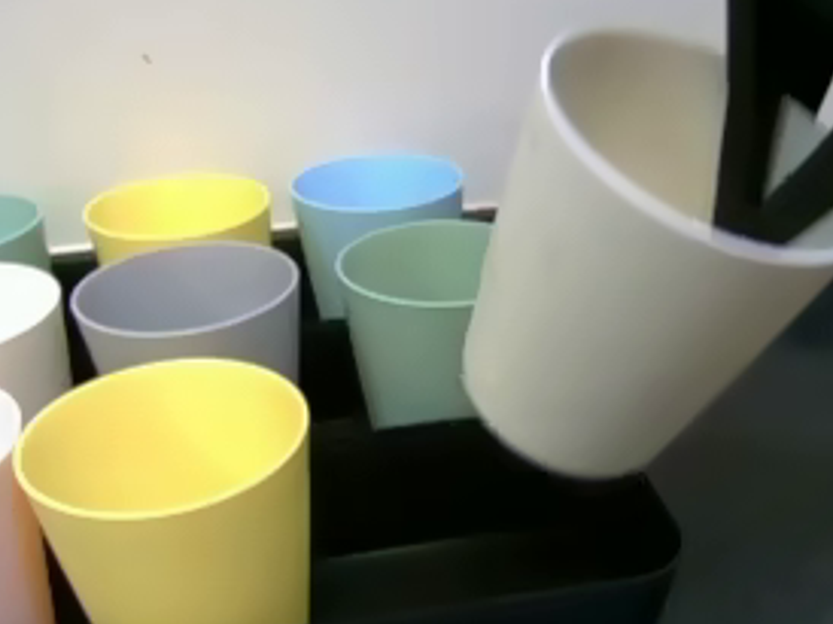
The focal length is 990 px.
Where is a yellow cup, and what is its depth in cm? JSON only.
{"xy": [165, 455], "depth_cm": 28.5}
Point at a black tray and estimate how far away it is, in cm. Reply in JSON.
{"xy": [487, 567], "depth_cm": 33.4}
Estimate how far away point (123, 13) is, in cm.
40.9
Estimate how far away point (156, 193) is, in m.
0.41
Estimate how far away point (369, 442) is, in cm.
32.4
